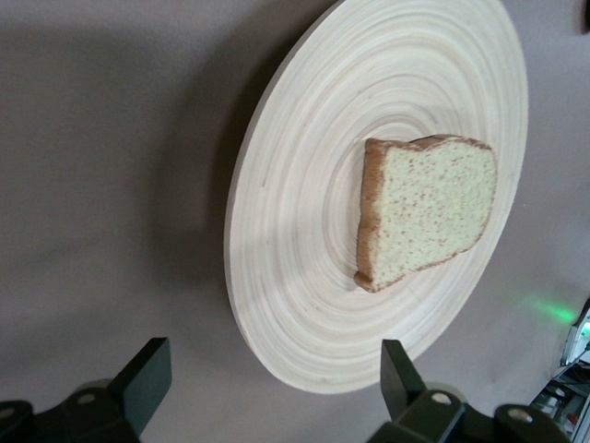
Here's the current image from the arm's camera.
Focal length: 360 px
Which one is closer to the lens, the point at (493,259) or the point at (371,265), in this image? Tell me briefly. The point at (371,265) is the nearer one.
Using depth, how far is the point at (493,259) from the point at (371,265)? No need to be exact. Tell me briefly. Around 302 mm.
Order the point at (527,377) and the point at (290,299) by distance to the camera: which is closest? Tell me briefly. The point at (290,299) is closest.
